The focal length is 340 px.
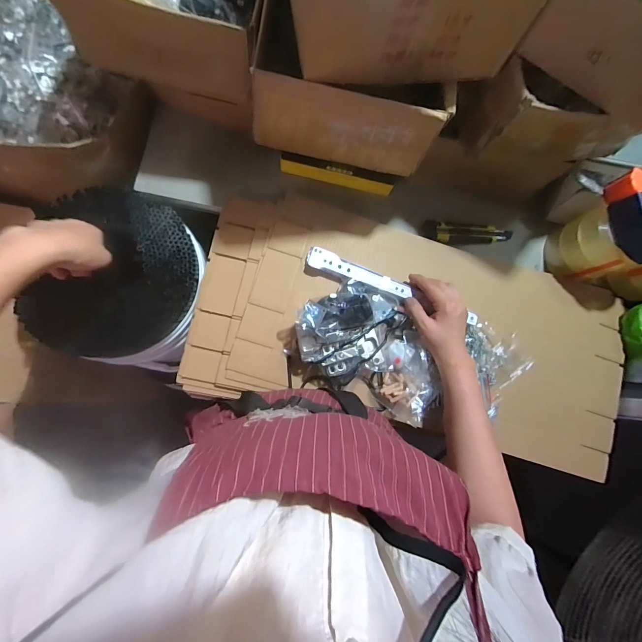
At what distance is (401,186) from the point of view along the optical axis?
637 mm

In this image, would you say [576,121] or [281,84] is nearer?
[281,84]

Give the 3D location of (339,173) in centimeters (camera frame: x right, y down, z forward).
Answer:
(3.2, -25.7, 59.5)

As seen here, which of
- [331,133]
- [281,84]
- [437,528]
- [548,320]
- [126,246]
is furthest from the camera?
[548,320]

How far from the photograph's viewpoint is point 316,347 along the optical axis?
1.733 ft

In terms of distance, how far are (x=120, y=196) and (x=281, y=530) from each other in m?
0.60

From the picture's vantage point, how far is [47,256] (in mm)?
384

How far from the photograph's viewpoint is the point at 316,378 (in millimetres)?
564

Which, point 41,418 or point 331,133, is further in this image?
point 41,418

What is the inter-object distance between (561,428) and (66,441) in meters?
1.12

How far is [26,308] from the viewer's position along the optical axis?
22.11 inches

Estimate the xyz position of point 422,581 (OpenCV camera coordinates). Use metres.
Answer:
(0.064, 0.163, 0.214)

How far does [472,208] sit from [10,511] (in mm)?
715

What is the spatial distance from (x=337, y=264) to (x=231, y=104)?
1.112 ft

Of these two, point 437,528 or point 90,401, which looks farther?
point 90,401

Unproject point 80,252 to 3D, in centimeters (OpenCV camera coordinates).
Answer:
(-29.9, -8.6, 42.7)

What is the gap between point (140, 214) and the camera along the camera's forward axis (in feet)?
1.94

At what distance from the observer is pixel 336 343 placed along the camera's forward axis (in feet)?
1.75

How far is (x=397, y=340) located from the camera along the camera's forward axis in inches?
21.88

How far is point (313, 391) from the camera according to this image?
1.587ft

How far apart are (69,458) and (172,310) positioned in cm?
54.7

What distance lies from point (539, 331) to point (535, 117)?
417mm

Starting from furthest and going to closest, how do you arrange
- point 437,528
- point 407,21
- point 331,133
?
point 331,133 → point 407,21 → point 437,528
